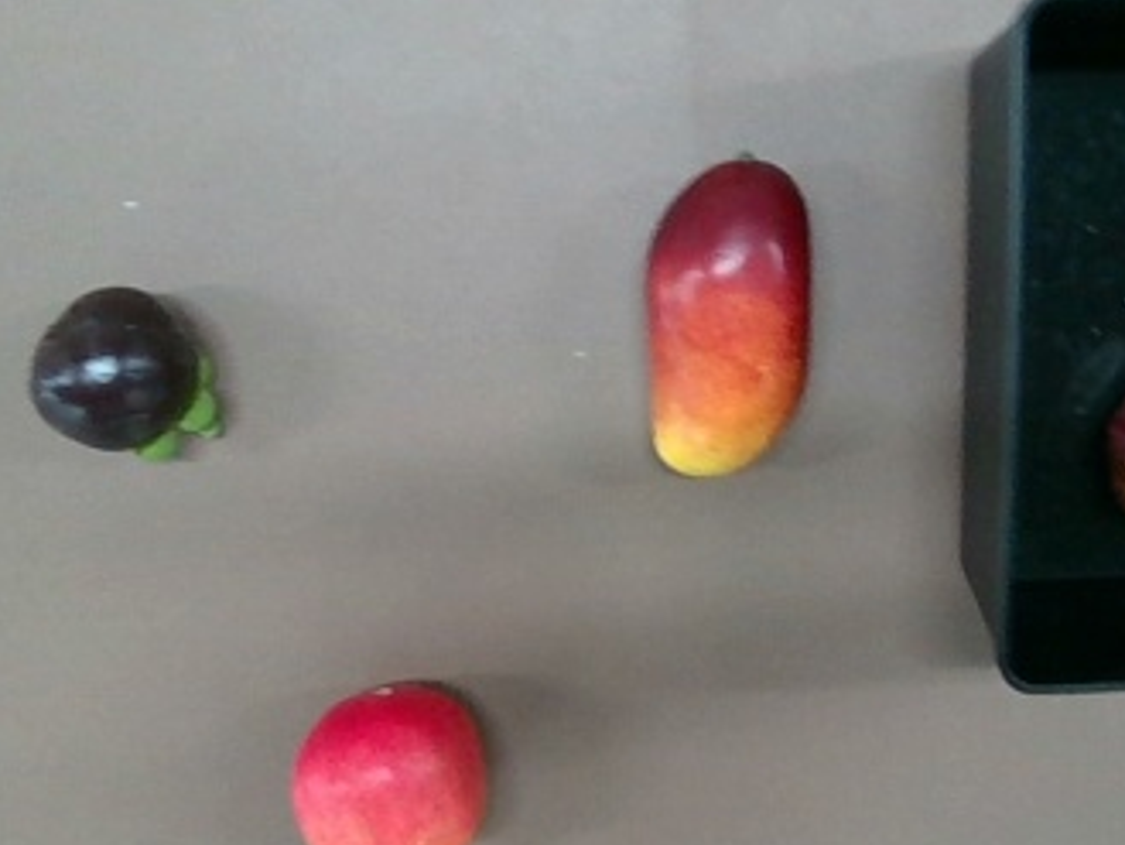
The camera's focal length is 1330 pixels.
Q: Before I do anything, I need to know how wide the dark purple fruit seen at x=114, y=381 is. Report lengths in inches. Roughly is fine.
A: 2 in.
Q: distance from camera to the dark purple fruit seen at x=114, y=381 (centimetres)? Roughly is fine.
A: 49 cm.
